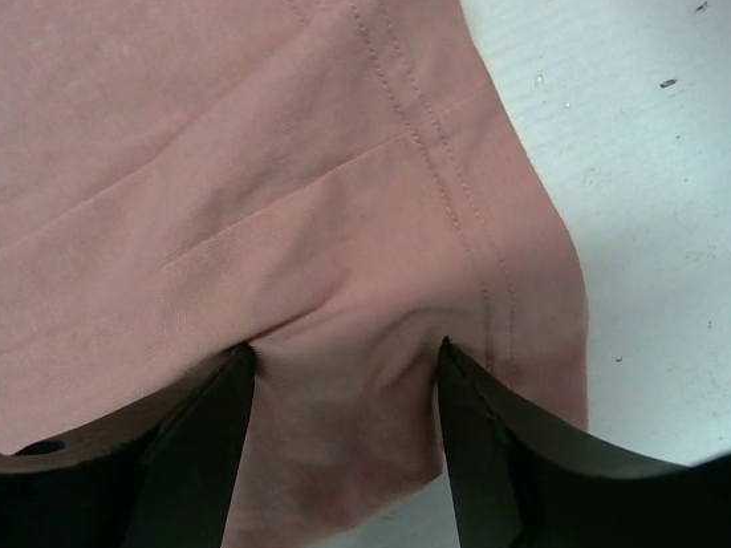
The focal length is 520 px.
What's the distance from my viewpoint to the spot at pixel (506, 514)? Report lengths in cm. Number only.
8.0
How far from the camera would you say the spot at pixel (637, 316) is? Report lengths in cm. Number only.
14.7
How far is the spot at pixel (468, 146) from me, looking through this camera? Report lengths in cm. Number only.
14.6
Work out how far the spot at pixel (269, 161) is from the spot at pixel (637, 316). Report lengths in cm. Number only.
11.3
What is the depth value of the spot at pixel (374, 45)? Report lengths in cm. Number only.
14.5
